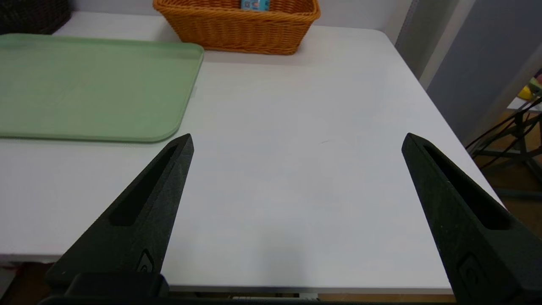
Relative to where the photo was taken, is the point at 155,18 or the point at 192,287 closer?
the point at 192,287

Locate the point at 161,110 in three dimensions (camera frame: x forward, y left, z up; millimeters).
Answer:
(397, 161, 63)

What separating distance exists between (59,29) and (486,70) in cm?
99.1

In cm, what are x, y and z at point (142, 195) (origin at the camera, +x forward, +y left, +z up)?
(8.5, 4.1, -1.3)

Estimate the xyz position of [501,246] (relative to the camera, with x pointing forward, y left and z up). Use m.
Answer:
(0.067, -0.056, -0.023)

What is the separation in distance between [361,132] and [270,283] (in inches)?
9.70

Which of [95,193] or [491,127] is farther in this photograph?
[491,127]

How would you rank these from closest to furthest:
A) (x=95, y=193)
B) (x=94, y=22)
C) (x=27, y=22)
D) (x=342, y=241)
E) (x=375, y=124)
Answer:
(x=342, y=241)
(x=95, y=193)
(x=375, y=124)
(x=27, y=22)
(x=94, y=22)

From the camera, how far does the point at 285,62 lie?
20.53 inches

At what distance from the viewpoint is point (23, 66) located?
1.487 ft

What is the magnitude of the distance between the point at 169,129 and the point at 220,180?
114 mm

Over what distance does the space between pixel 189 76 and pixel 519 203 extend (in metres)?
1.589

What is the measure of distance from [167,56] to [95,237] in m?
0.503

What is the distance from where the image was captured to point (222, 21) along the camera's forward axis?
0.472 m

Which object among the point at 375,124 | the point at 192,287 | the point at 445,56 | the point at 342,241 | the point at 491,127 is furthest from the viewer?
the point at 491,127

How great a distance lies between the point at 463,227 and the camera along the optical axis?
7.7cm

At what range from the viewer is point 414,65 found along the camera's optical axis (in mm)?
739

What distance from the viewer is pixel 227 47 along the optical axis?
52.9cm

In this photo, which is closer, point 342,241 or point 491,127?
point 342,241

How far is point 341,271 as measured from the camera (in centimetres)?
25.4

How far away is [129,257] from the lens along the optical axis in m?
0.066

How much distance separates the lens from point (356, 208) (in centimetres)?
30.4

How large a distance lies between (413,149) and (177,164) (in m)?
0.093
